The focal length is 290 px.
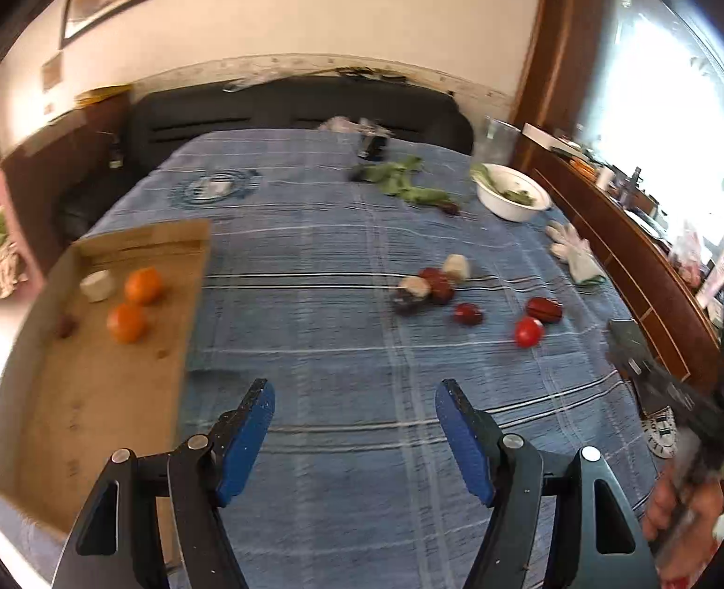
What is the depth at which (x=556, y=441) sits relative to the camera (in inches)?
7.29

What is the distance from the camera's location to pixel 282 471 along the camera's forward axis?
0.507 ft

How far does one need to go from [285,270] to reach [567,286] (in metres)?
0.372

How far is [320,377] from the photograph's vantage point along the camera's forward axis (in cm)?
20.8

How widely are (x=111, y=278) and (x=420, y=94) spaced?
142.6 cm

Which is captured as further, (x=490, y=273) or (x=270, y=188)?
(x=270, y=188)

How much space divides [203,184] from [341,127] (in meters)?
0.656

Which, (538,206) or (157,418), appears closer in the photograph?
(157,418)

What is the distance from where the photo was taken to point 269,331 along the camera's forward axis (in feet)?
0.753

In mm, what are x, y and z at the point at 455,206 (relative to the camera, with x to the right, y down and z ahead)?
(146, -137, 419)

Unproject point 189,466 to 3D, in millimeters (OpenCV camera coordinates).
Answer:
(-48, 47, 59)

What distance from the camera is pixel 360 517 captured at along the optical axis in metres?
0.140

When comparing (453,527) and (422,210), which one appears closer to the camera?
(453,527)

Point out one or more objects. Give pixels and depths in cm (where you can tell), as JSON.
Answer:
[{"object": "black sofa", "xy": [287, 109], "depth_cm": 110.4}, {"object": "blue checked cloth", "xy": [333, 367], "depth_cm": 21.6}, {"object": "red tomato", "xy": [528, 332], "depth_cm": 24.7}, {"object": "shallow cardboard tray", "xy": [100, 390]}, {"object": "dark red fruit", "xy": [543, 309], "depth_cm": 27.8}, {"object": "white glove", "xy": [572, 254], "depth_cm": 37.7}]

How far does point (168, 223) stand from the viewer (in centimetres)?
25.1

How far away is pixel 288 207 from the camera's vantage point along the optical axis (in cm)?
36.5

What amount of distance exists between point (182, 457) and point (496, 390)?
0.233 metres

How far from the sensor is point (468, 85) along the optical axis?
3.968ft
